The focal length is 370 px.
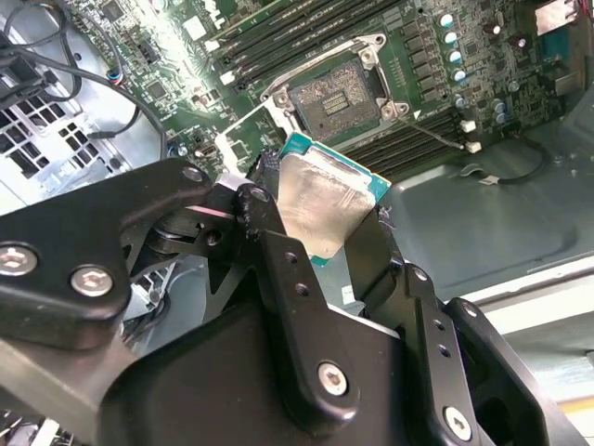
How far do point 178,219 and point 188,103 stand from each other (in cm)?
22.3

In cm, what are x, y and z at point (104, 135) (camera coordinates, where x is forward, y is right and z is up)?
(31.6, -16.5, 7.4)

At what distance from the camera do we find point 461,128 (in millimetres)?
287

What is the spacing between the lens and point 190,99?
29.3 cm

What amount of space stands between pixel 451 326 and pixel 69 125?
1.080ft

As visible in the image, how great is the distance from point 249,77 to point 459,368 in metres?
0.253

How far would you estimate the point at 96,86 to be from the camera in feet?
0.988

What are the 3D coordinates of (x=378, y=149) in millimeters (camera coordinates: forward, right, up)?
(310, 70, 61)

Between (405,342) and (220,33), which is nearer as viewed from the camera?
(405,342)

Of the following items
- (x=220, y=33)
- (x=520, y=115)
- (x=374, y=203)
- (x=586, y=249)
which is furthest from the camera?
(x=520, y=115)

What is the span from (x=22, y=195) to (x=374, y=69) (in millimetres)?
267

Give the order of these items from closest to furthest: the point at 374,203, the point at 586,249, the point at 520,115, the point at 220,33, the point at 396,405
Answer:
the point at 396,405 < the point at 374,203 < the point at 586,249 < the point at 220,33 < the point at 520,115

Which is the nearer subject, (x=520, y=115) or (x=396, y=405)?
(x=396, y=405)

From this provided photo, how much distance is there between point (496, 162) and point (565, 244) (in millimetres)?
104

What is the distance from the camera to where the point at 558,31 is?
0.815ft

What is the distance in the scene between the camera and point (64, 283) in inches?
2.27

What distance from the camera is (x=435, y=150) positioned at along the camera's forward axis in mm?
311

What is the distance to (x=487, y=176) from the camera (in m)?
0.287

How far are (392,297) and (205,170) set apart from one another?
25.1cm

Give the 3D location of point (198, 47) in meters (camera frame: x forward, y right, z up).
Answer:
(0.270, -0.072, 0.128)

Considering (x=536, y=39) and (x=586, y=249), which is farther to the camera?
(x=536, y=39)

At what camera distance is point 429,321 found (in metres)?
0.093

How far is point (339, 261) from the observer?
0.955 feet
